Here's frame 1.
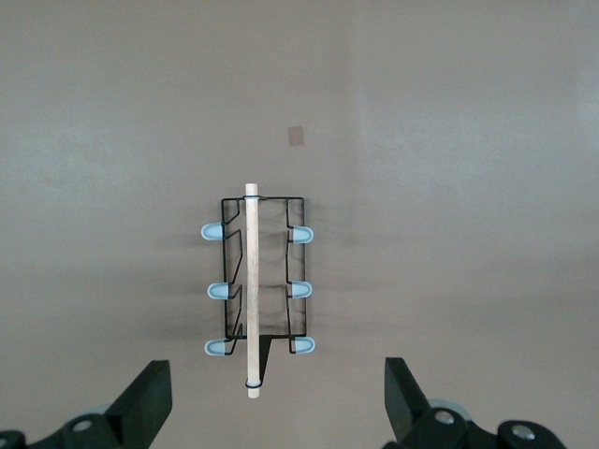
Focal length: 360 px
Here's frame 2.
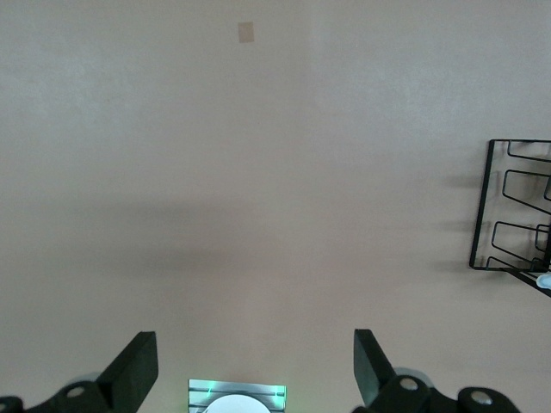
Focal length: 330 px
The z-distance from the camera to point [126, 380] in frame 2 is 12.0cm.
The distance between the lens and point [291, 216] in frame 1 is 58.7cm.
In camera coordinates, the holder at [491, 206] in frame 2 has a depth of 57.1cm.
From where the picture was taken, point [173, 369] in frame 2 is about 65.6cm away.
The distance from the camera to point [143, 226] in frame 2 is 59.7cm.
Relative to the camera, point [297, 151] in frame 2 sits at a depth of 56.2cm.
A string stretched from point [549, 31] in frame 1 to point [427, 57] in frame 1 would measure 20.0cm.
